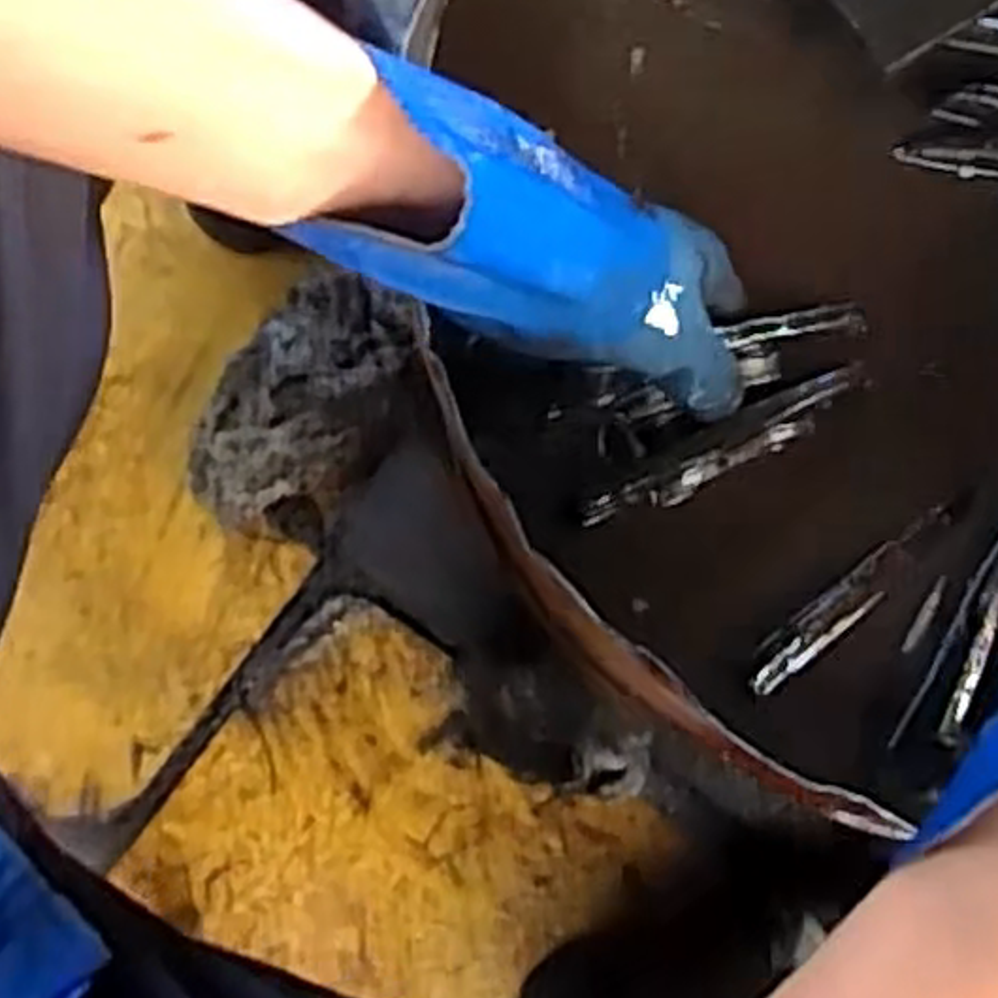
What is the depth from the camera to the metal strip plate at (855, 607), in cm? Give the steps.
Edges: (749, 692), (949, 505)
True size parallel to the image plane ≈ 11.4 cm
Apparent size = √((949 − 749)² + (692 − 505)²) = 274 px
Focal length ≈ 1280 px
Distance = focal length × true size / apparent size = 1280 × 11.4 / 274 = 53.3 cm
